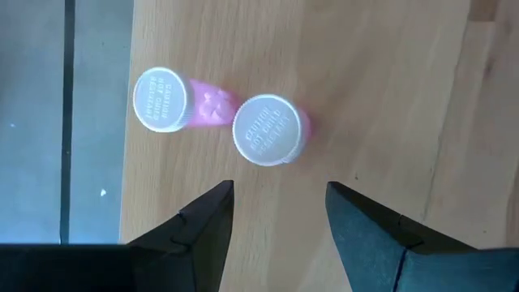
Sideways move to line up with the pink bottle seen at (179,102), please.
left 4.2 centimeters
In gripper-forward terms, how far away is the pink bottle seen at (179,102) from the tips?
0.7 centimeters
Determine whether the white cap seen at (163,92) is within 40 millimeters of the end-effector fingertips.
no
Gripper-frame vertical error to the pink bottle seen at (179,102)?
up 3.7 centimeters
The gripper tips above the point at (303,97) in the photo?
no
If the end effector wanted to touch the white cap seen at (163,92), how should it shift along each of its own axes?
left 4.9 centimeters, up 4.1 centimeters and forward 1.0 centimeters
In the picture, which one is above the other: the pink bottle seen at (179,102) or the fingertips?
the pink bottle seen at (179,102)
